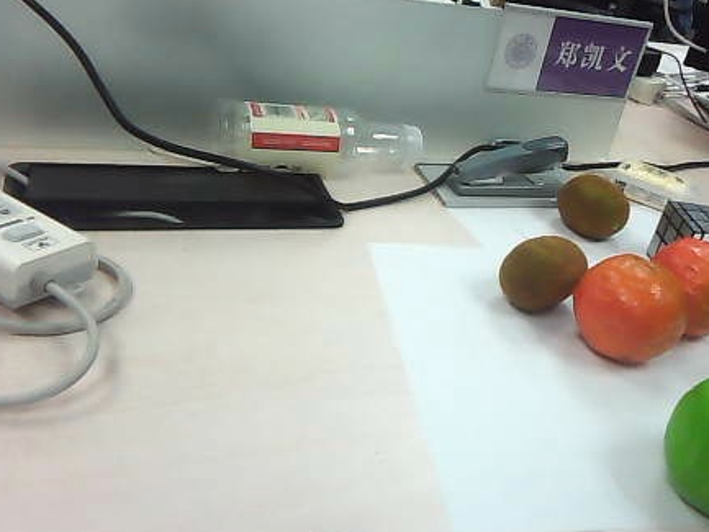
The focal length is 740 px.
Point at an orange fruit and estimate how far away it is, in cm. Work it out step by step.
Position in the image: (627, 300)
Opposite edges: (575, 308), (685, 308)
Apparent size = 685 - 575 = 110 px
Physical size ~ 7.4 cm
Distance = focal length * physical size / apparent size = 740 * 7.4 / 110 = 49.8 cm
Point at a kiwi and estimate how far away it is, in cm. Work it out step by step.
Position in the image: (541, 272)
Opposite edges: (510, 302), (571, 242)
Apparent size = sqrt((571 - 510)**2 + (302 - 242)**2) = 86 px
Physical size ~ 6.5 cm
Distance = focal length * physical size / apparent size = 740 * 6.5 / 86 = 55.9 cm
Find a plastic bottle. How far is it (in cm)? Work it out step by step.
Position in the image: (320, 139)
Opposite edges: (220, 122), (418, 156)
Apparent size = sqrt((418 - 220)**2 + (156 - 122)**2) = 201 px
Physical size ~ 20.0 cm
Distance = focal length * physical size / apparent size = 740 * 20.0 / 201 = 73.6 cm
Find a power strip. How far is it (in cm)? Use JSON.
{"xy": [10, 247], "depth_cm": 45.3}
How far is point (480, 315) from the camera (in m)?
0.564
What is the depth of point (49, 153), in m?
0.663
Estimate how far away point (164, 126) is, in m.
0.696
